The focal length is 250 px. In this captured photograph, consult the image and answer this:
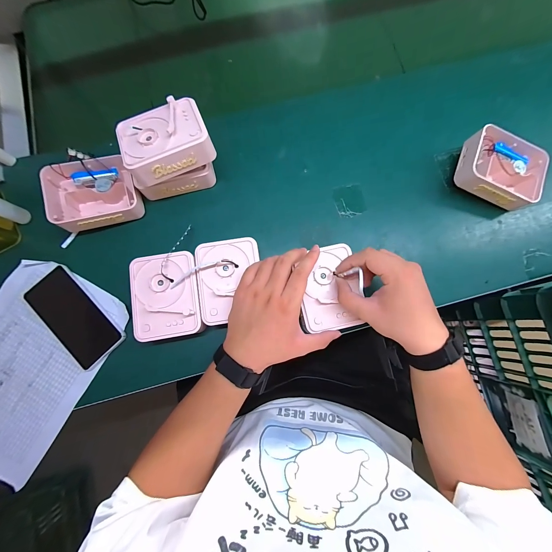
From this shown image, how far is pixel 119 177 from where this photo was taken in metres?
0.415

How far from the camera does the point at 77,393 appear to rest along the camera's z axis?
372 millimetres

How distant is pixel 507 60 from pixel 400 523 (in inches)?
31.91

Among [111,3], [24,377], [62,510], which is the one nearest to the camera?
[24,377]

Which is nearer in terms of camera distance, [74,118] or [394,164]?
[394,164]

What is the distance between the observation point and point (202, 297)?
37.1 cm

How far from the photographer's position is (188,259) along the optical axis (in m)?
0.380

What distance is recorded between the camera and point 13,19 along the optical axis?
1.867ft

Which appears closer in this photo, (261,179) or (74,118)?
(261,179)

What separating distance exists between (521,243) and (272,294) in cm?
45.0

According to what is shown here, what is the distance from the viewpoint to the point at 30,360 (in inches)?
14.89

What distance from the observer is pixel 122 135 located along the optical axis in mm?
366

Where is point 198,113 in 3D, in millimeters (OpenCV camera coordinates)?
(-113, -237, 366)

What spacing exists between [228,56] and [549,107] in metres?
0.733

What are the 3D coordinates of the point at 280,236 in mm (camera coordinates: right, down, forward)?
(8, -70, 438)

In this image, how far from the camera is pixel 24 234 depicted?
1.388 feet

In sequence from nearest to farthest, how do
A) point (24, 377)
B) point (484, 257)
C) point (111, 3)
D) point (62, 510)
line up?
point (24, 377)
point (484, 257)
point (111, 3)
point (62, 510)

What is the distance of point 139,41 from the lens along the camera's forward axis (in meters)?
0.618

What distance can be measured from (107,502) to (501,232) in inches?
27.74

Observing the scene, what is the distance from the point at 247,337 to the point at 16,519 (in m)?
1.007

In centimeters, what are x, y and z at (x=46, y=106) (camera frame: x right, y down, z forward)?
(-52.5, -38.7, 57.2)

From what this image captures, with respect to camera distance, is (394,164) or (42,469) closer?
(394,164)

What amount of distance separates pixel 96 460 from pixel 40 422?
72.4cm
